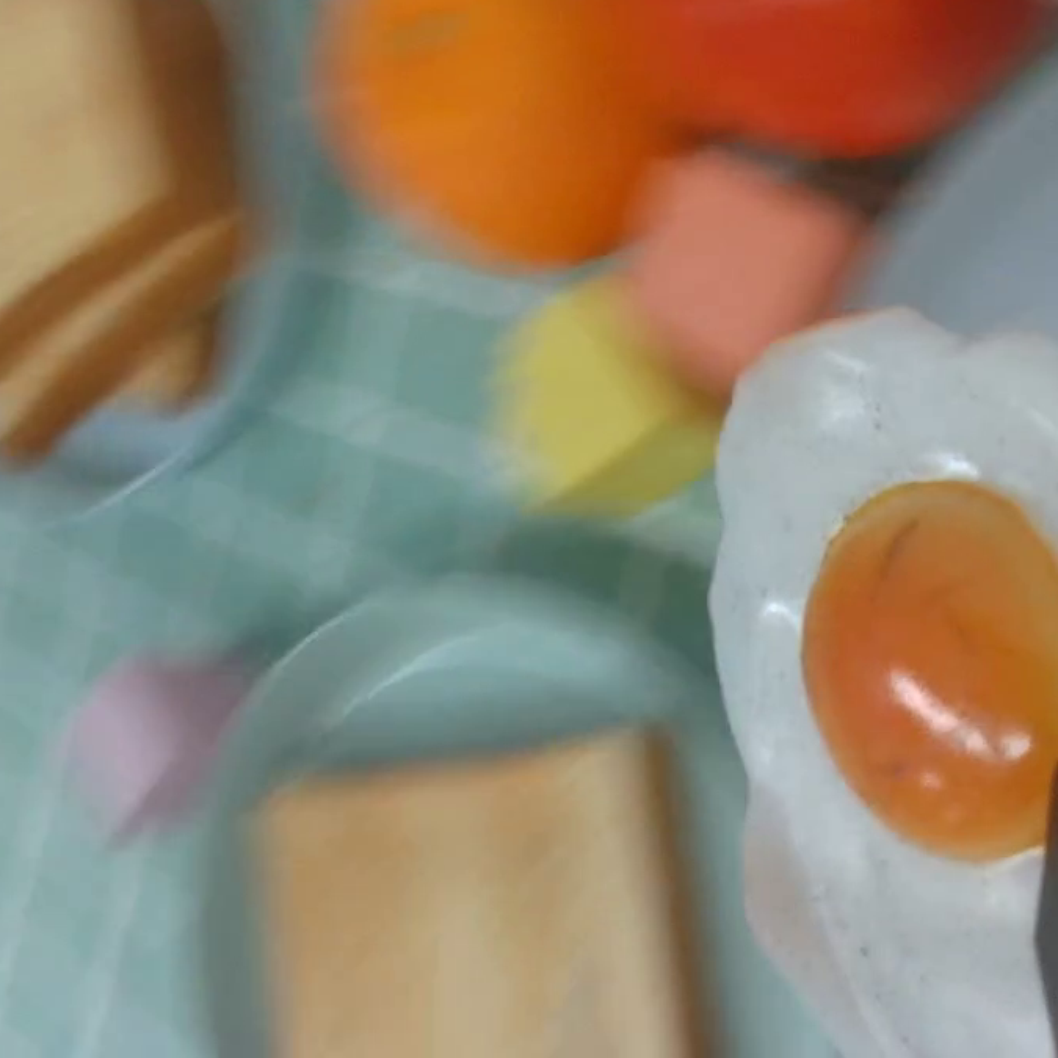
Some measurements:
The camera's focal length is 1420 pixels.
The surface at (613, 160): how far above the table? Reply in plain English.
Its height is 39 mm.
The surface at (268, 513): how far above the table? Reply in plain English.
Its height is 0 mm.
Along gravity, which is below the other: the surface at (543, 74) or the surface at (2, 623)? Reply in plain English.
The surface at (2, 623) is lower.
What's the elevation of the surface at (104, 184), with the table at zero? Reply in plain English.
It's 53 mm up.
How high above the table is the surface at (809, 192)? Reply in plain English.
It's 30 mm up.
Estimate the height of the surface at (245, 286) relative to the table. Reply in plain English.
It's 19 mm up.
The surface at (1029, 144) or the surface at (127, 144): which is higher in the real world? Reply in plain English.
The surface at (127, 144) is higher.
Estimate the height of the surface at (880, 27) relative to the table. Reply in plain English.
It's 60 mm up.
